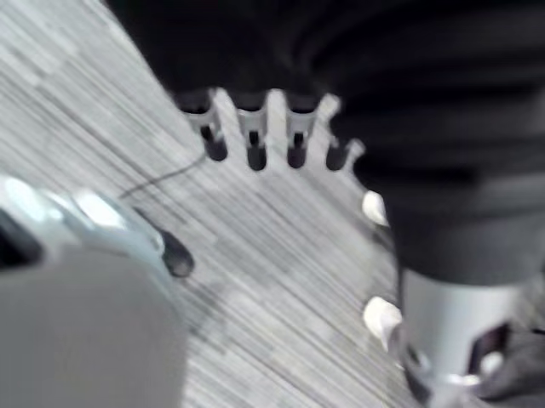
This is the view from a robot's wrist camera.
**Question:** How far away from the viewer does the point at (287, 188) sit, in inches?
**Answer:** It's roughly 25.5 inches from the lens.

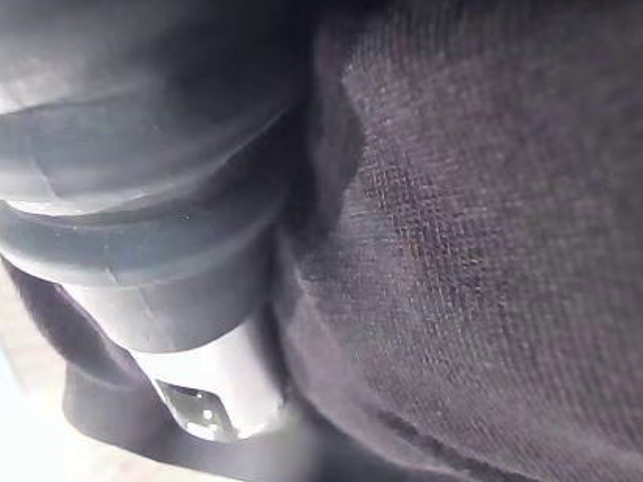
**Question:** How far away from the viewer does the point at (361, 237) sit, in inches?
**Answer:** It's roughly 2.6 inches from the lens.

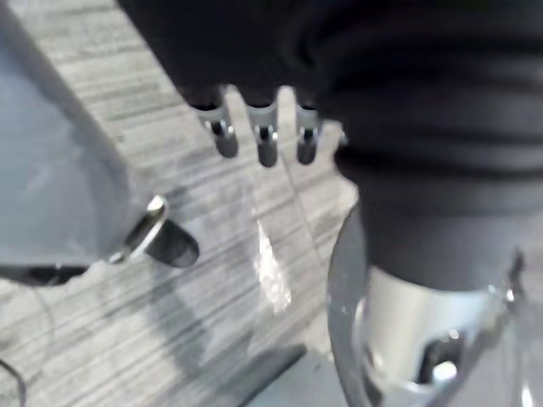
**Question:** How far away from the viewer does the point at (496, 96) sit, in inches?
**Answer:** It's roughly 1.6 inches from the lens.

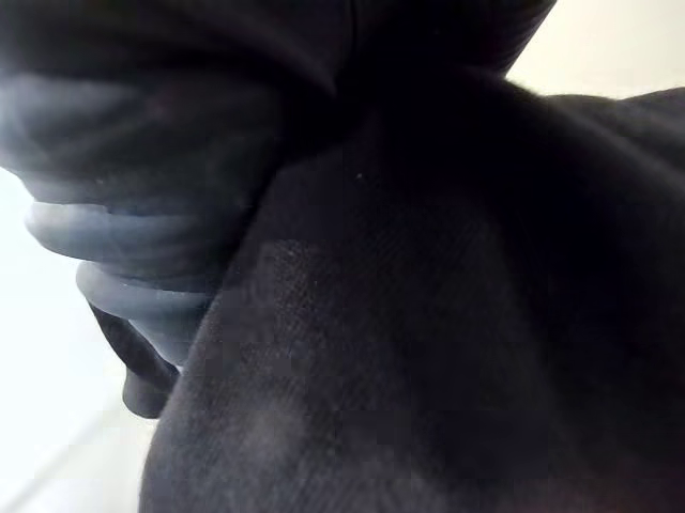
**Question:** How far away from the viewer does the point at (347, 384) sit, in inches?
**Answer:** It's roughly 1.6 inches from the lens.

